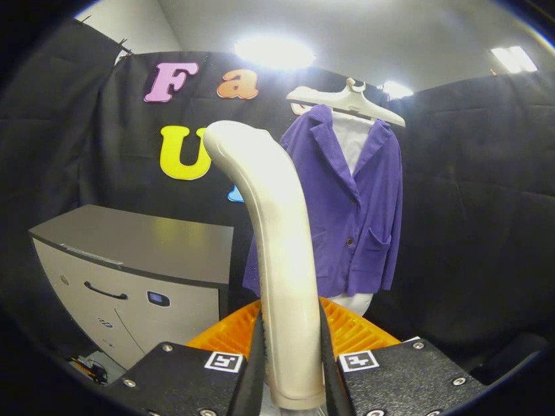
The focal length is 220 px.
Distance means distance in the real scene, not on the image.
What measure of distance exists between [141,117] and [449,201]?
1.549 metres

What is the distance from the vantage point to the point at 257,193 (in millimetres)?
115

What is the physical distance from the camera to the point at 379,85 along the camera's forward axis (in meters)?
1.111

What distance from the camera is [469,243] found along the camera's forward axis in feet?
1.922

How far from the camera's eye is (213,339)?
83 millimetres

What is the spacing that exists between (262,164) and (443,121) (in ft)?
3.668

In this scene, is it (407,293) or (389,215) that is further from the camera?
(407,293)

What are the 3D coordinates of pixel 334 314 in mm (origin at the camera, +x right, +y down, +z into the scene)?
(32, 70, 109)

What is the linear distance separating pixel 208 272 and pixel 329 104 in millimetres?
570

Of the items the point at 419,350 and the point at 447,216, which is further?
the point at 447,216

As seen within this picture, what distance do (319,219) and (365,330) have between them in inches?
18.34

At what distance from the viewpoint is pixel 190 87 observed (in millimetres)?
929

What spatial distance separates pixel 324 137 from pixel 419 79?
4.417 ft

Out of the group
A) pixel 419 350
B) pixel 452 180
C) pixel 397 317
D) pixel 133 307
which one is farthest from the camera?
pixel 397 317

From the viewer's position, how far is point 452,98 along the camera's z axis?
26.00 inches

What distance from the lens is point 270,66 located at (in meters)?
0.999

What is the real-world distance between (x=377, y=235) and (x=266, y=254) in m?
0.536

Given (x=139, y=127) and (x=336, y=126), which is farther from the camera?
(x=139, y=127)

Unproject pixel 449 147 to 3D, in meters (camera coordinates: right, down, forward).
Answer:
(0.770, -0.319, 0.725)

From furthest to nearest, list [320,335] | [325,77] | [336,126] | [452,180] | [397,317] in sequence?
1. [325,77]
2. [397,317]
3. [452,180]
4. [336,126]
5. [320,335]

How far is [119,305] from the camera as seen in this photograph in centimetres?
33.3

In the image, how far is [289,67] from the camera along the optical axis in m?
1.019

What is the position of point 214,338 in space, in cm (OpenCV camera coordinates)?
(-3.1, 7.1, 8.4)
